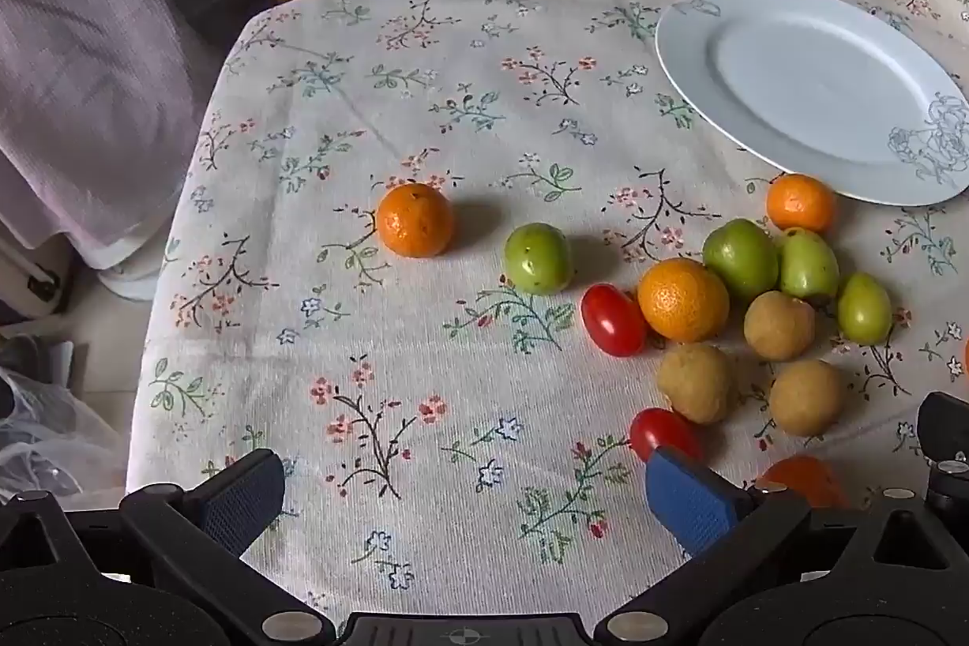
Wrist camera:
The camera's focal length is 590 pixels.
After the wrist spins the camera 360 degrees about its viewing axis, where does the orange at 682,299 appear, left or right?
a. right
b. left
a
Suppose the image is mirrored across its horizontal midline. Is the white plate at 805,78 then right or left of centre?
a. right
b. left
a
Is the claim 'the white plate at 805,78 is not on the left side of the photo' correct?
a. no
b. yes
b
